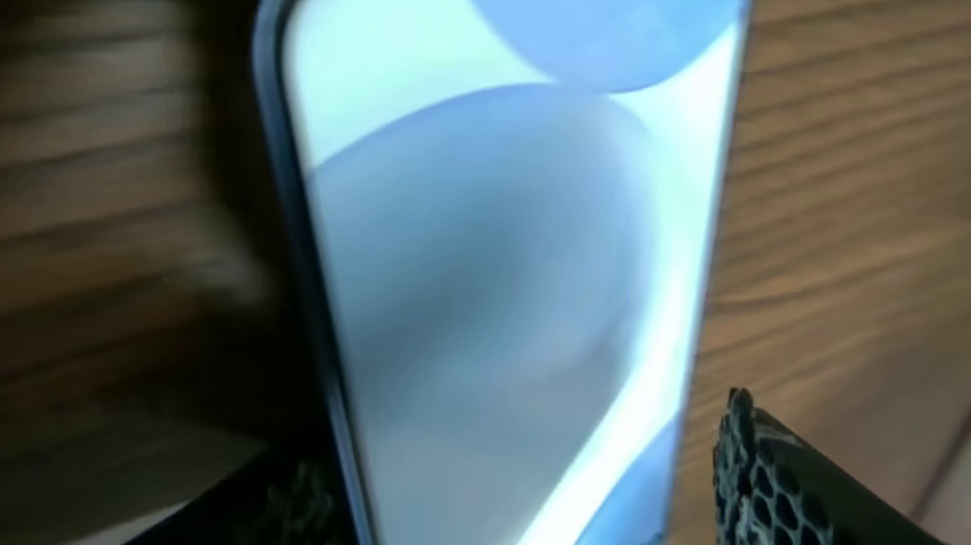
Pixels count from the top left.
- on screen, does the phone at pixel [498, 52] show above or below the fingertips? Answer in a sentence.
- In the image, the phone at pixel [498, 52] is above the fingertips.
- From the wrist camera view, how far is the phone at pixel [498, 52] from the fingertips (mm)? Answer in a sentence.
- The distance separating the phone at pixel [498, 52] from the fingertips is 56 millimetres.
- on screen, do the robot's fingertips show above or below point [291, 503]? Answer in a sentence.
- In the photo, the robot's fingertips are above point [291, 503].
